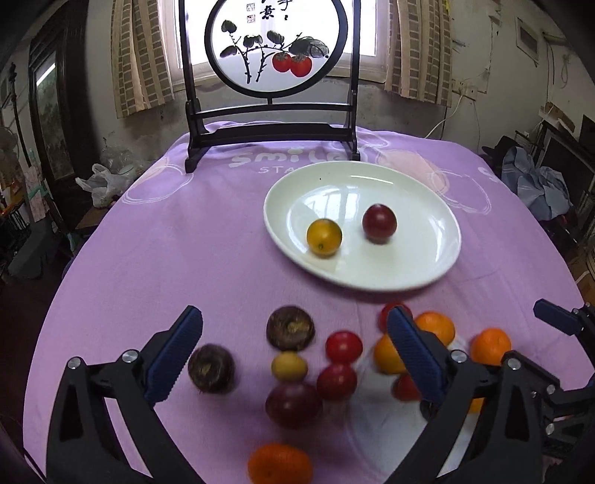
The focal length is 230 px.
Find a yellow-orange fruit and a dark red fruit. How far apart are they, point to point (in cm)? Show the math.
Yellow-orange fruit: at (324, 237), depth ~ 22.9 cm
Dark red fruit: at (379, 223), depth ~ 24.3 cm
Gap in the image plane ~ 6.8 cm
Depth gap = 24.3 - 22.9 = 1.4 cm
Distance = sqrt(gap in the image plane**2 + depth gap**2) = sqrt(6.8**2 + 1.4**2) = 6.9 cm
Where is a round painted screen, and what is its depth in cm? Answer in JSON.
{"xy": [273, 48], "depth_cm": 31.4}
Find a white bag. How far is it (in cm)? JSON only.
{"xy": [102, 182], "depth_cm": 77.1}
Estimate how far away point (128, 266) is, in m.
0.238
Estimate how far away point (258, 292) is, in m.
0.223
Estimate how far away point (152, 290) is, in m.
0.219
